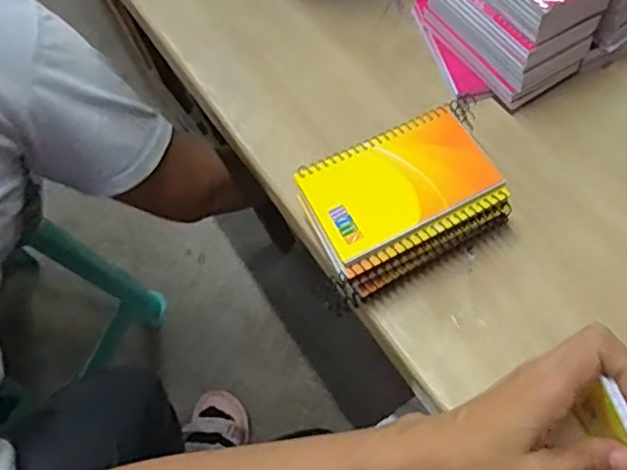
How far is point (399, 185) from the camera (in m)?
0.432
